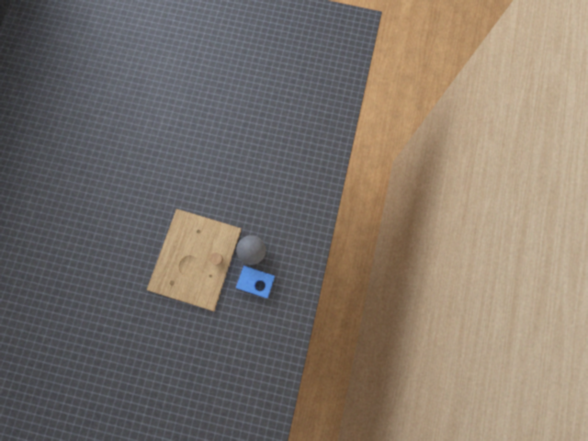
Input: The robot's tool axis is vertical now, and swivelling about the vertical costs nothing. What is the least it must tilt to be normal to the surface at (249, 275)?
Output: ~0 degrees
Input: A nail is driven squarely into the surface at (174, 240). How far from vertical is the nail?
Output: ~0 degrees
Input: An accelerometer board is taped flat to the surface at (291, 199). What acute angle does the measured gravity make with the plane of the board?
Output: ~90 degrees
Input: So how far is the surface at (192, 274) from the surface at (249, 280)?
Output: ~5 inches
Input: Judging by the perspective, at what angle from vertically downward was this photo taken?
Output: ~11 degrees
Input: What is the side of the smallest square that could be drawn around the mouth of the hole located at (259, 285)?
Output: ~1 inch
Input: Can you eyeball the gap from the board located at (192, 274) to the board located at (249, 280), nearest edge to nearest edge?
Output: ~1 inch
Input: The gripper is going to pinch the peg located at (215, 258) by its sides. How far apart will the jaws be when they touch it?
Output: ~1 inch
